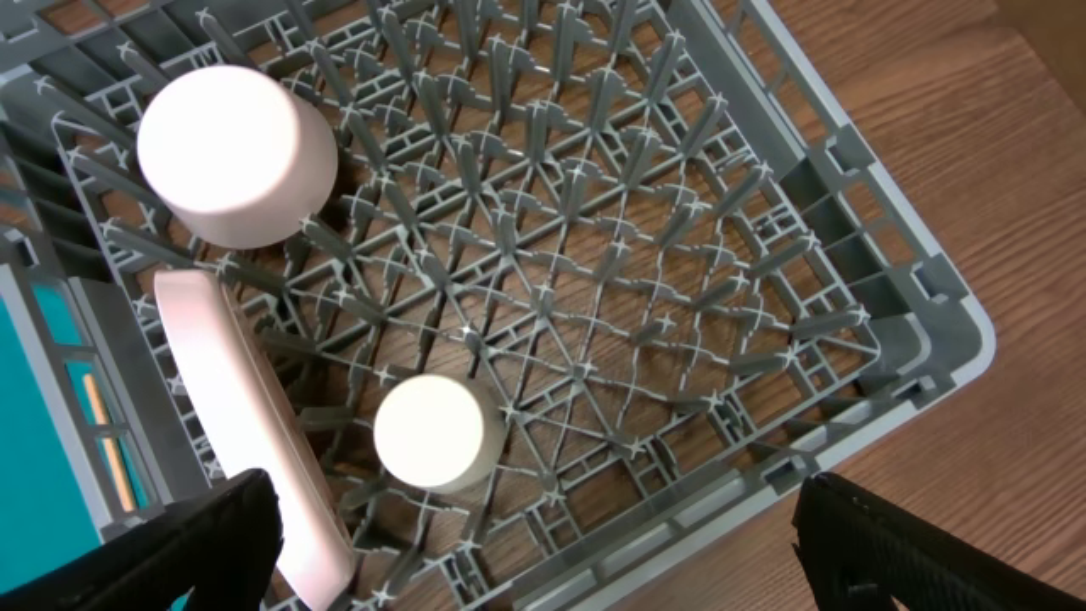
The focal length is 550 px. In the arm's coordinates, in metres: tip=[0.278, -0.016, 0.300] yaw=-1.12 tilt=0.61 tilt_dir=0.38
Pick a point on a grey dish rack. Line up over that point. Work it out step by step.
Grey dish rack: pixel (616, 235)
Spot straight below the gripper: (519, 427)
Offset right in the picture ≈ 0.068 m
Offset up in the picture ≈ 0.137 m
Picture right, in the arm's axes = (cos(yaw), sin(yaw)) = (cos(-1.12), sin(-1.12)) = (0.436, -0.900)
Picture up, in the arm's axes = (-sin(yaw), cos(yaw)) = (0.900, 0.436)
Move = offset right * picture right + offset up * picture up = 0.068 * (0.436, -0.900) + 0.137 * (0.900, 0.436) = (0.153, -0.001) m
New position = tip + move = (0.278, -0.016) + (0.153, -0.001) = (0.431, -0.017) m
Distance to move = sqrt(0.153^2 + (-0.001)^2) = 0.153 m
Lined up before the move (within 0.02 m)? 0.153 >= 0.02, so no
